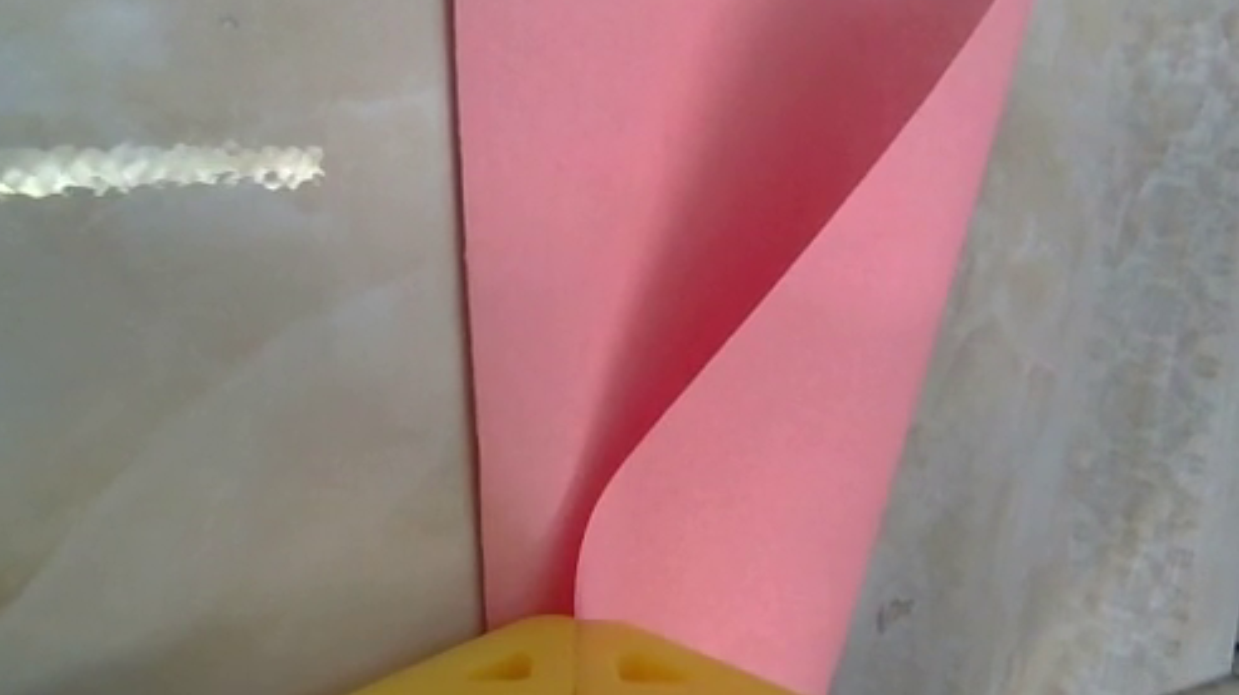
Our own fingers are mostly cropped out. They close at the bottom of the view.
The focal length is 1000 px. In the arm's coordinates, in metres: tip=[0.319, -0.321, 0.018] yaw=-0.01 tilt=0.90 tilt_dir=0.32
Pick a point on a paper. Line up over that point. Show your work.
Paper: at (721, 182)
Going straight down, the gripper lands at: (538, 649)
Error right in the picture: about 0.019 m
Error up in the picture: about 0.045 m
Picture right, in the arm's axes = (cos(yaw), sin(yaw)) = (cos(-0.01), sin(-0.01)) = (1.000, -0.010)
Picture up, in the arm's axes = (-sin(yaw), cos(yaw)) = (0.010, 1.000)
Move = error right * picture right + error up * picture up = 0.019 * (1.000, -0.010) + 0.045 * (0.010, 1.000) = (0.019, 0.045) m
New position = tip + move = (0.319, -0.321) + (0.019, 0.045) = (0.338, -0.276) m
Distance to move = sqrt(0.019^2 + 0.045^2) = 0.049 m
Already lined up (within 0.02 m)? 0.049 >= 0.02, so no
